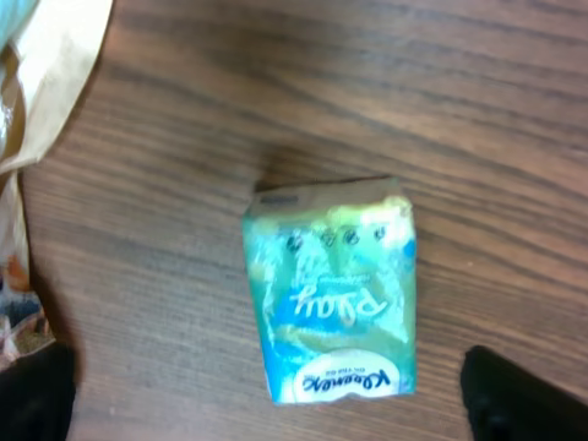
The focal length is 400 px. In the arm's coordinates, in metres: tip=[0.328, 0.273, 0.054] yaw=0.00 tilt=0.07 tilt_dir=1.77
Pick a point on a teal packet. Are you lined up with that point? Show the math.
Teal packet: at (328, 232)
Going straight down, the gripper lands at: (278, 323)
Gap right in the image ≈ 0.013 m
Gap up in the image ≈ 0.025 m
Image right, in the arm's axes = (cos(yaw), sin(yaw)) = (cos(0.00), sin(0.00)) = (1.000, 0.000)
Image up, in the arm's axes = (-sin(yaw), cos(yaw)) = (0.000, 1.000)
Move = gap right × image right + gap up × image up = 0.013 × (1.000, 0.000) + 0.025 × (0.000, 1.000) = (0.013, 0.025) m
New position = tip + move = (0.328, 0.273) + (0.013, 0.025) = (0.341, 0.298) m
Length of the move = √(0.013² + 0.025²) = 0.028 m
Lined up (within 0.02 m)? 0.028 ≥ 0.02, so no
